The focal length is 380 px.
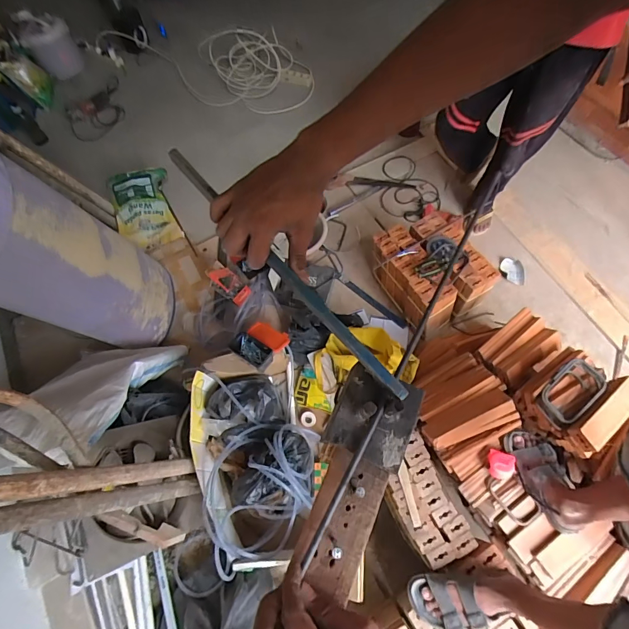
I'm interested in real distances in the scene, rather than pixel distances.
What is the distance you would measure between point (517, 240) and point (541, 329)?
56.9 centimetres

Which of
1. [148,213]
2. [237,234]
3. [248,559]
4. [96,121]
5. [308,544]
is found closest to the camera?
[308,544]

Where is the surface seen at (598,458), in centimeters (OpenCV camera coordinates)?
(70.5, 35.7, 95.2)

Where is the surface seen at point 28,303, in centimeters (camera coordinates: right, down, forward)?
(-78.0, -3.0, 104.5)

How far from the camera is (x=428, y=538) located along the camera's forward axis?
96.4 cm

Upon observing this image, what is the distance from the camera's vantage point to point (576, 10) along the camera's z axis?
26.2cm

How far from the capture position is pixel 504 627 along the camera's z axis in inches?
34.80

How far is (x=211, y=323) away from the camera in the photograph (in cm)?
144.8

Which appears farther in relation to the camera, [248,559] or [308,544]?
[248,559]

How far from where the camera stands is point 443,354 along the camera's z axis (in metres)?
1.222

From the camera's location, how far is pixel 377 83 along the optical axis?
314 millimetres

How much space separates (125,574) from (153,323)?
2.506 ft

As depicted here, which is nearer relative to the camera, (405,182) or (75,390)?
(75,390)

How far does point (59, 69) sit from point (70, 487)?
2395 mm

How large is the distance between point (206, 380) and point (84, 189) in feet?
3.172

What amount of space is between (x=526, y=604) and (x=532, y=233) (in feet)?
4.366

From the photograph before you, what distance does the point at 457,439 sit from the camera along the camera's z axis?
1.017 m

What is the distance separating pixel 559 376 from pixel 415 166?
1.114 metres

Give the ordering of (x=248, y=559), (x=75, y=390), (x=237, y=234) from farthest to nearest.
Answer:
(x=75, y=390) → (x=248, y=559) → (x=237, y=234)

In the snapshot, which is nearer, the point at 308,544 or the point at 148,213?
the point at 308,544

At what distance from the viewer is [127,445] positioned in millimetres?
1153

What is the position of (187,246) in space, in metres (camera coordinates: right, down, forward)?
(-0.536, -0.286, 1.617)

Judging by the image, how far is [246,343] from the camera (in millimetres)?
1266
